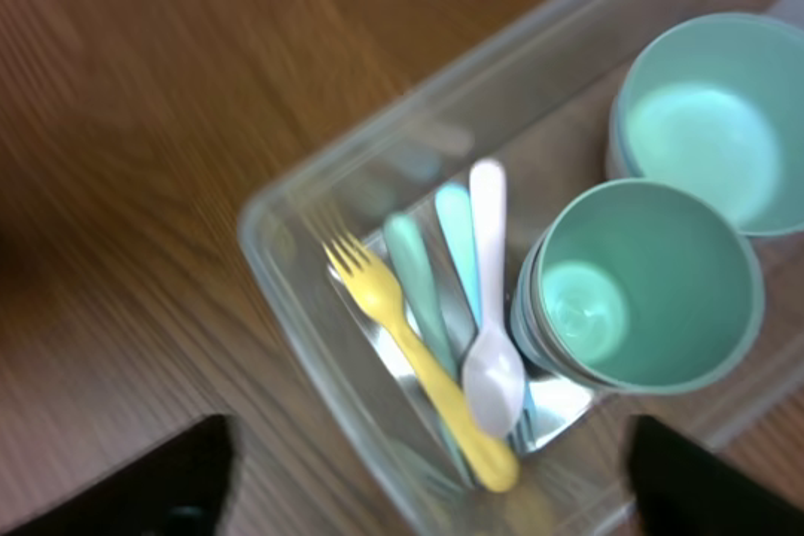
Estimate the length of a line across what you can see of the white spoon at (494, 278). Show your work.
Real size ≈ 15.9 cm
Edges: (494, 160), (494, 435)
Size in the image = 435 − 160 = 275 px
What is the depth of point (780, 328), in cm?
28.1
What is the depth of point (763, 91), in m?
0.274
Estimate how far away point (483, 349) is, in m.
0.261
